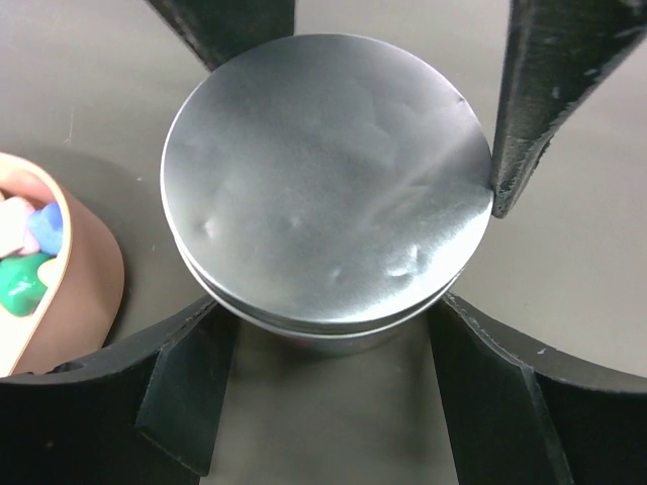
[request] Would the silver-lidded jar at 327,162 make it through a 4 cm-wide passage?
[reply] No.
